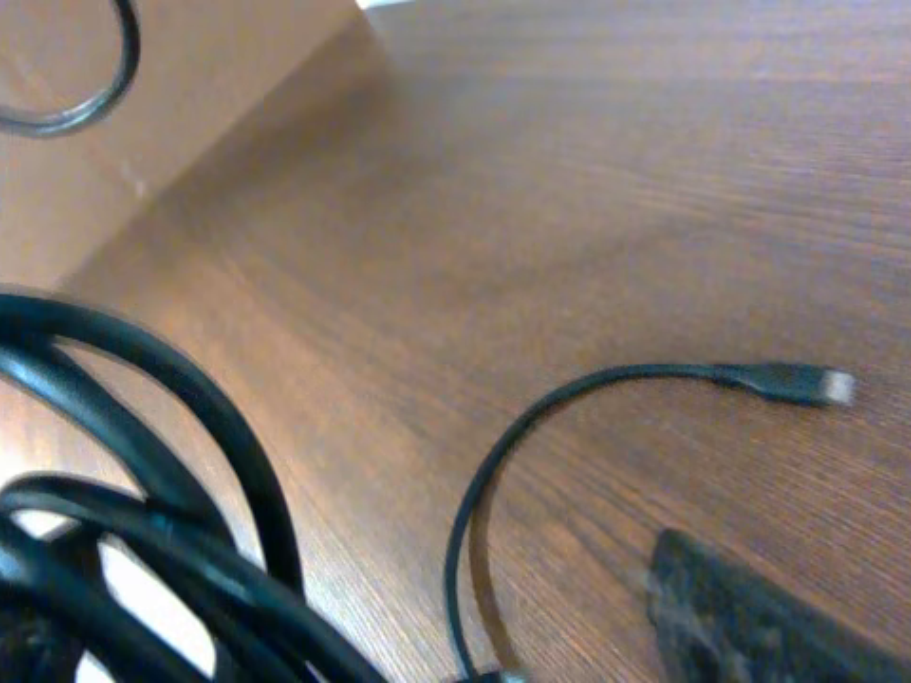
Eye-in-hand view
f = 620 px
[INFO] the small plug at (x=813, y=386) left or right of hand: right
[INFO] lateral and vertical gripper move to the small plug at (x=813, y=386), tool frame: right: 15.7 cm, then down: 3.7 cm
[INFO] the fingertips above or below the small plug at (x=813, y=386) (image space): below
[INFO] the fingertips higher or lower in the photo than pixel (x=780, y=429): lower
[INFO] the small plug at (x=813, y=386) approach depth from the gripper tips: 12.4 cm
